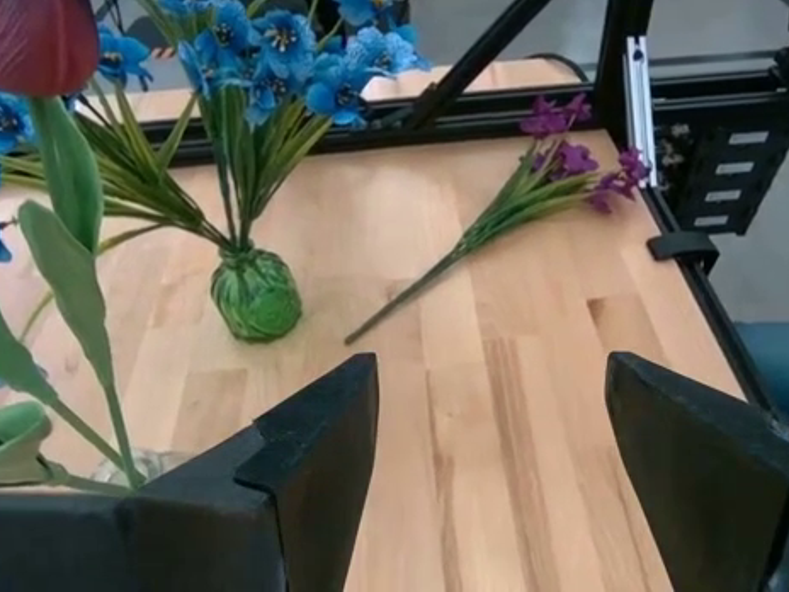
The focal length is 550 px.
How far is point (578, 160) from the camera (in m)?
0.528
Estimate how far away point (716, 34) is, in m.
2.497
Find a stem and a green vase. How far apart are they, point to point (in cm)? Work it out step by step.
Stem: at (461, 250), depth ≈ 50.5 cm
Green vase: at (254, 288), depth ≈ 42.2 cm
Difference in the image plane ≈ 16.6 cm
Depth difference = 50.5 − 42.2 = 8.3 cm
Distance = √(difference in the image plane² + depth difference²) = √(16.6² + 8.3²) = 18.6 cm
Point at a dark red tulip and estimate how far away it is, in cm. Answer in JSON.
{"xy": [22, 24], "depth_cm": 14.0}
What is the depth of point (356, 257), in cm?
51.4
